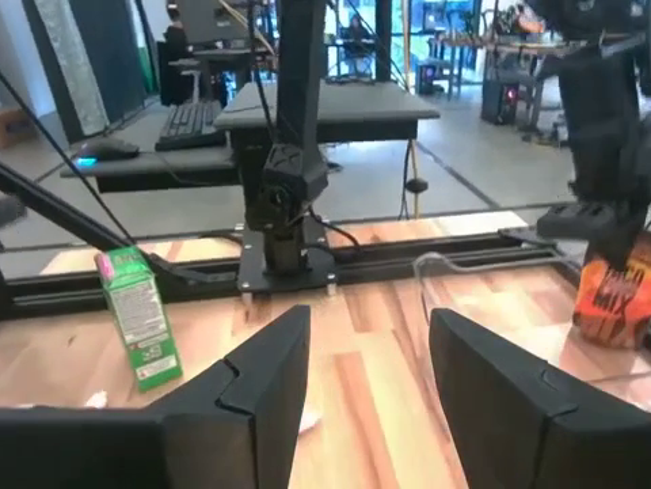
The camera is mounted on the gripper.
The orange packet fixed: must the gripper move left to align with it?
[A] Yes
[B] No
B
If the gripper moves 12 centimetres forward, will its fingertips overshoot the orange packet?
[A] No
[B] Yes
A
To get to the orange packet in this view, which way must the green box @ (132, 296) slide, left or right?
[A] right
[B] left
A
